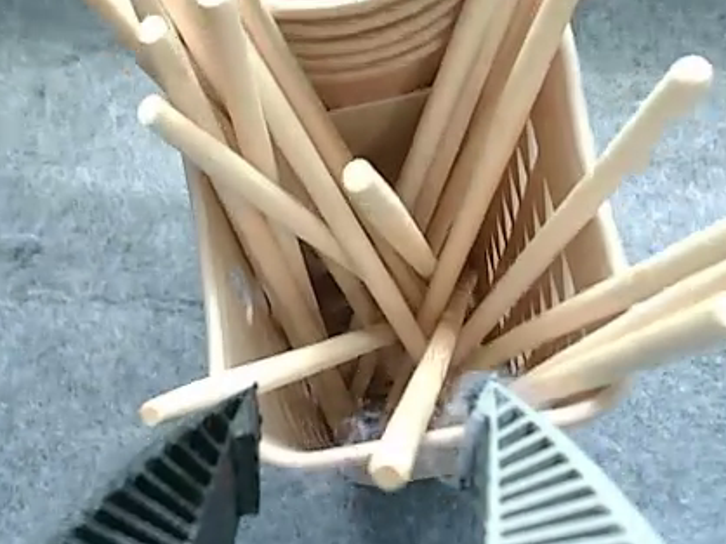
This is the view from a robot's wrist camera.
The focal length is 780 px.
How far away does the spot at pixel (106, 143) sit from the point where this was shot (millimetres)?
around 310 mm
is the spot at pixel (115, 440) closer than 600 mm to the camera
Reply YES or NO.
YES
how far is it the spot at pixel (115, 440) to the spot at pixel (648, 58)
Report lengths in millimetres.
around 242 mm
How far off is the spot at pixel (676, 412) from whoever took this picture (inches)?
around 10.6 in
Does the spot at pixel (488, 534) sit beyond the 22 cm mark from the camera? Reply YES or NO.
NO
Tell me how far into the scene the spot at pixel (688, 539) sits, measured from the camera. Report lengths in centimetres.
around 26.0 cm
